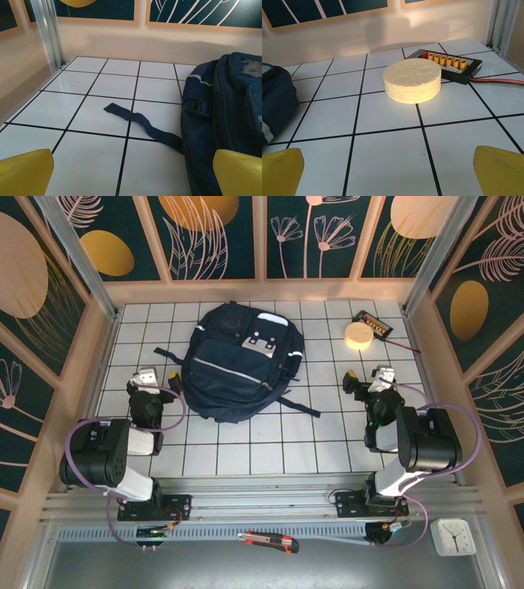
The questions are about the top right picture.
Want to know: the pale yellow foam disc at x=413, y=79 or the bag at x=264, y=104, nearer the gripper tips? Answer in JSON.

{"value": "pale yellow foam disc"}

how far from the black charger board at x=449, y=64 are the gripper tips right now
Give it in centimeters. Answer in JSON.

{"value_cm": 28.8}

